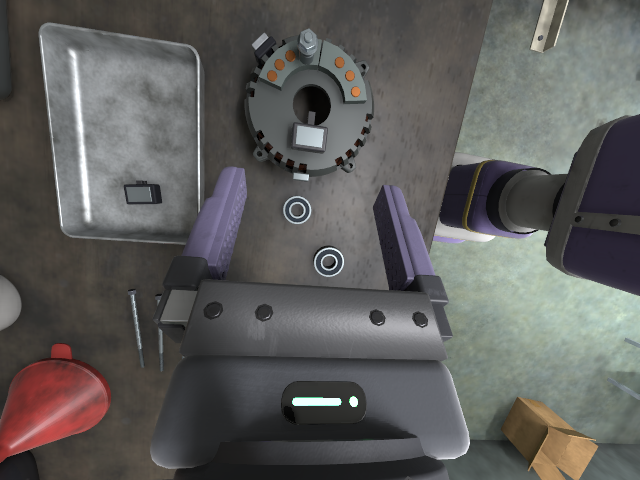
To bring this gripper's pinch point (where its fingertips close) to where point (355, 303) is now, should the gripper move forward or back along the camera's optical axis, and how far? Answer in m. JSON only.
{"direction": "back", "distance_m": 0.057}

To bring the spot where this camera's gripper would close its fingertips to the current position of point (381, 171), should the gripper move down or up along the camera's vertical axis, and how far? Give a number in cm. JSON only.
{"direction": "up", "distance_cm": 6.0}

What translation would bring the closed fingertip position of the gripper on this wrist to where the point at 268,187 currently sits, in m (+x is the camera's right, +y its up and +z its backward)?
(-0.060, 0.038, -0.172)

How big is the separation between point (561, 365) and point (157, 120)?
2346 millimetres

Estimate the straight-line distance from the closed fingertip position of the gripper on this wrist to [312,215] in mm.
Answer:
185

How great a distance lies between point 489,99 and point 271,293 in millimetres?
1545

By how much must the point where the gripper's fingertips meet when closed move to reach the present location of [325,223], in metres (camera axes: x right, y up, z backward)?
(0.010, -0.005, -0.188)

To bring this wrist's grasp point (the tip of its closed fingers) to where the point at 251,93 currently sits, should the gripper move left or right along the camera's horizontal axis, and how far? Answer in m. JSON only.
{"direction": "left", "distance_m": 0.062}

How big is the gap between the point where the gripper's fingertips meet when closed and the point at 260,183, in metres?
0.188

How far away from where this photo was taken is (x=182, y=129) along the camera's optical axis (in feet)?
0.899

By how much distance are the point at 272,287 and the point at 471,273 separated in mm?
1553

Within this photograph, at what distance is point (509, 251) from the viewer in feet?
4.437

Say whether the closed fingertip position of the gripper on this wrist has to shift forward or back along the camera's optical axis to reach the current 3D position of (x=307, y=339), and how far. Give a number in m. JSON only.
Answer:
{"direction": "back", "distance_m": 0.065}

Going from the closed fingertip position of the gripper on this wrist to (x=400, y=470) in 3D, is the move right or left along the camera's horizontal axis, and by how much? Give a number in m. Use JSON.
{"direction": "right", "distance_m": 0.017}

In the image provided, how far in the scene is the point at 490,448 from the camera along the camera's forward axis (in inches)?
61.47

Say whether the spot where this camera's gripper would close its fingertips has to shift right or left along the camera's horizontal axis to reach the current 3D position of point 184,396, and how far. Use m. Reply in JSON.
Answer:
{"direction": "left", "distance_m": 0.025}

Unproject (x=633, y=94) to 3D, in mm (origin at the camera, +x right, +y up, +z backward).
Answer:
(1603, 744, -1247)

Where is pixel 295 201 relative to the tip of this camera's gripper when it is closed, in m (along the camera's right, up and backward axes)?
(-0.027, 0.020, -0.169)

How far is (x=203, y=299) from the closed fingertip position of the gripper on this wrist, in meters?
0.081

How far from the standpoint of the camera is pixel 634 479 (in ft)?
4.965
